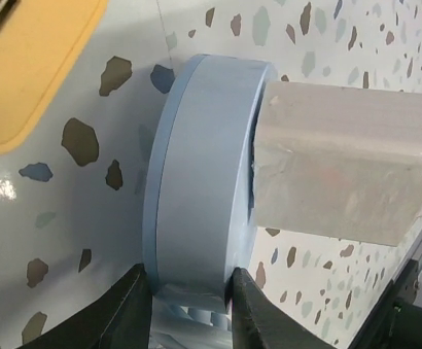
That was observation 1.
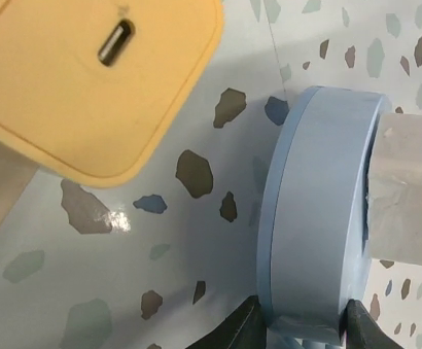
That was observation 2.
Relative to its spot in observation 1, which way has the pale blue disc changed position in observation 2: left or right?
Right
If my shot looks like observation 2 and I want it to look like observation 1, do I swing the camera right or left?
Right
